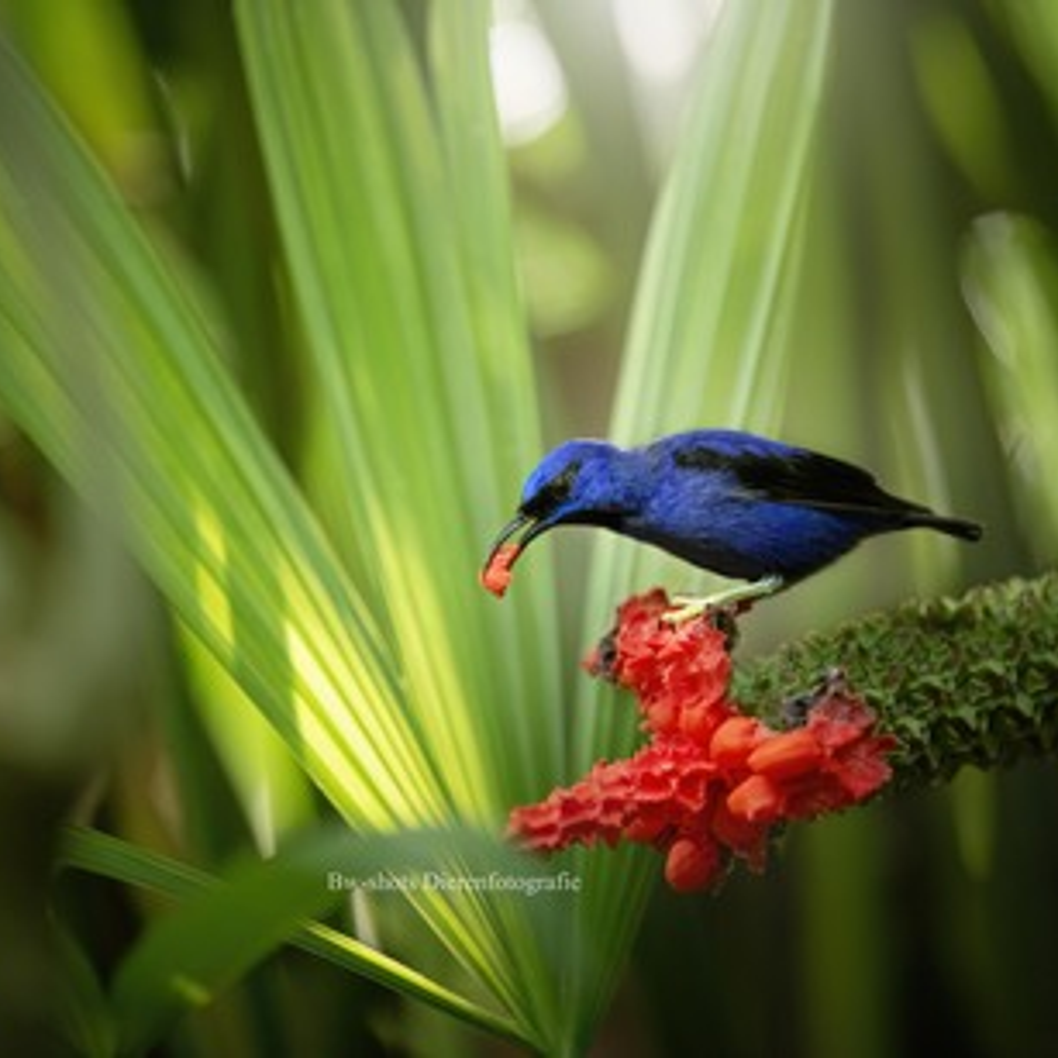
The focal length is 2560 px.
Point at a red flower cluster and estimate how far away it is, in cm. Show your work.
Position in the image: (704, 759)
Edge pixels: (511, 815), (890, 746)
Size in pixels = √((890 - 511)² + (815 - 746)²) = 385 px
Actual size ≈ 8.0 cm
Distance from the camera = focal length × actual size / size in pixels = 2560 × 8.0 / 385 = 53.2 cm
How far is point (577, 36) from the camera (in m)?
0.581
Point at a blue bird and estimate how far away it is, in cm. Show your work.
Position in the image: (715, 508)
Edge pixels: (522, 501), (980, 529)
Size in pixels = √((980 - 522)² + (529 - 501)²) = 459 px
Actual size ≈ 10.1 cm
Distance from the camera = focal length × actual size / size in pixels = 2560 × 10.1 / 459 = 56.3 cm
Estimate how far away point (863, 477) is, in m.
0.569
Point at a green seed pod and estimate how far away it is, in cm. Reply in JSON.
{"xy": [1052, 659], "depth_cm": 51.7}
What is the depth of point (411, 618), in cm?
56.0
